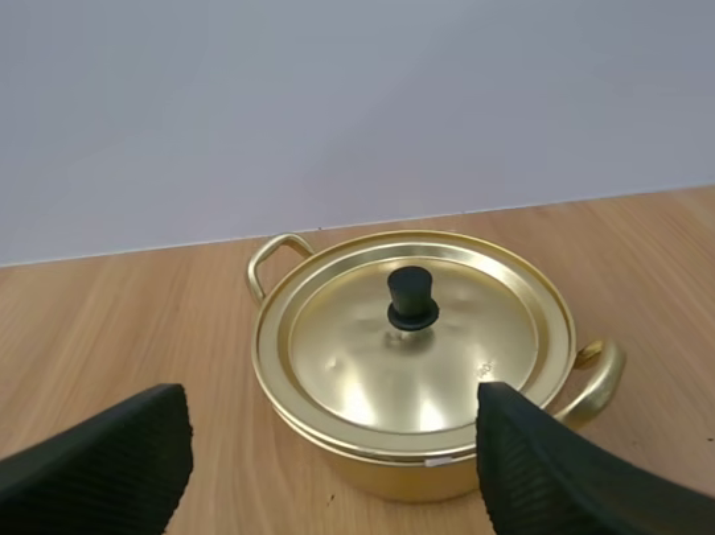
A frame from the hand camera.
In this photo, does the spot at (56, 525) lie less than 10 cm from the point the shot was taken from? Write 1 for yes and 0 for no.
1
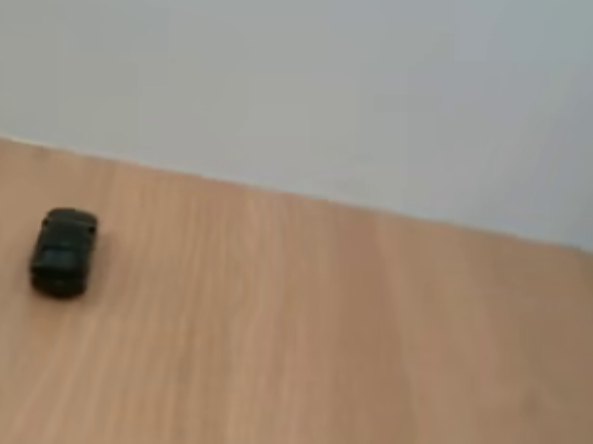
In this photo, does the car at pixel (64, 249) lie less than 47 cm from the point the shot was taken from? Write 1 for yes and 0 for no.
1
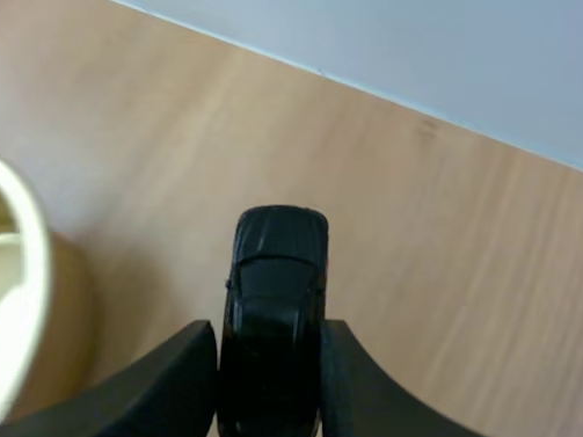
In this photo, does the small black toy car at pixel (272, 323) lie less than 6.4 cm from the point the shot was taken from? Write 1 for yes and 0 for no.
0
